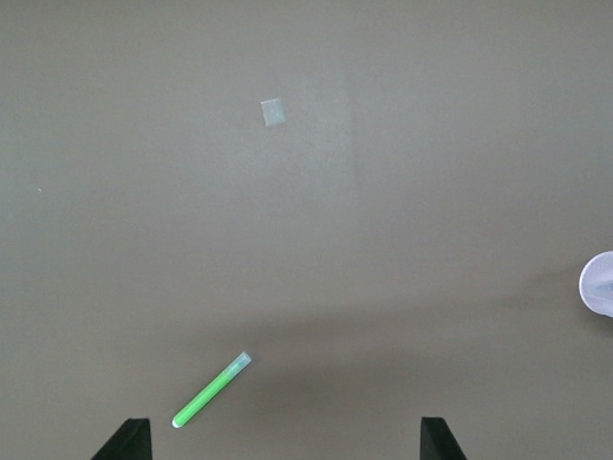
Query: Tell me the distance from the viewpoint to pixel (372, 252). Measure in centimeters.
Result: 56.9 cm
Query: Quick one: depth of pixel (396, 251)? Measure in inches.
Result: 22.4 in
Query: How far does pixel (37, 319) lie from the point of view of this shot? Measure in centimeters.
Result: 58.5 cm
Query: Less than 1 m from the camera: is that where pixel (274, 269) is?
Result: Yes
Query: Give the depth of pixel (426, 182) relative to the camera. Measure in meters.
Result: 0.561 m
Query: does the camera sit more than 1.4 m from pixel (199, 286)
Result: No
